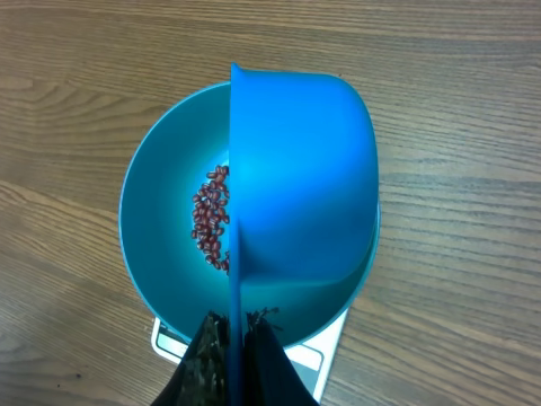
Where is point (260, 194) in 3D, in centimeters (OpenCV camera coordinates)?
(-0.3, -0.2, 9.0)

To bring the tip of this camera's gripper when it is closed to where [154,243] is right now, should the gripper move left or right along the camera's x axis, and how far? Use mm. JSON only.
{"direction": "left", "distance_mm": 79}

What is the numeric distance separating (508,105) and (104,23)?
39.7 centimetres

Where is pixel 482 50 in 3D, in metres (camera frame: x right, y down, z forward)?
(0.164, -0.118, 0.291)

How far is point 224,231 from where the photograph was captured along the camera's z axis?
28.8 centimetres

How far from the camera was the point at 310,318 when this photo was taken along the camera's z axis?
222mm

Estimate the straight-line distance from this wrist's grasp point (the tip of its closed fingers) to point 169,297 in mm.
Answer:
167

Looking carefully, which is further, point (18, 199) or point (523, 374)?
point (18, 199)

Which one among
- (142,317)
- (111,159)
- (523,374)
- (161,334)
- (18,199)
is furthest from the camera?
(18,199)

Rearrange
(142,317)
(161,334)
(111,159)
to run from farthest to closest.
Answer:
1. (111,159)
2. (142,317)
3. (161,334)

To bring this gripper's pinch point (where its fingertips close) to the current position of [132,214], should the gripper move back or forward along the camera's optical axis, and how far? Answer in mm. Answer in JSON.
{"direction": "forward", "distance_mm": 155}

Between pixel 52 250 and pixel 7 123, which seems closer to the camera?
pixel 52 250

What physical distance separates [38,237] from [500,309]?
0.436 metres

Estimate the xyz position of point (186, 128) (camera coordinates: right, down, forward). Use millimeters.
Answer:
(-60, -53, 256)

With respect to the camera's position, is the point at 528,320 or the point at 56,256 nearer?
the point at 528,320

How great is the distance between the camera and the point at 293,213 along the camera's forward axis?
0.305ft

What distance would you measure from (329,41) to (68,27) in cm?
30.1

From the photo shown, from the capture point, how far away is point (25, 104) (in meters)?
0.407

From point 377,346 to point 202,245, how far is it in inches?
6.22

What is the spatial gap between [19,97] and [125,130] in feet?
0.529

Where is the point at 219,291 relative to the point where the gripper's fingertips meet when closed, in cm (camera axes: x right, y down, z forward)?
(-3.2, 3.2, 18.0)

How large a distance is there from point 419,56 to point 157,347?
334 millimetres

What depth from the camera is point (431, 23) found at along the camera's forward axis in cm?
30.3

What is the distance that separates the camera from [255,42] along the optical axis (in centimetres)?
34.0

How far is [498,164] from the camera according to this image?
282mm

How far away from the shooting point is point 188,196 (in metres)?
0.292

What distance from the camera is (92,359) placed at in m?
0.352
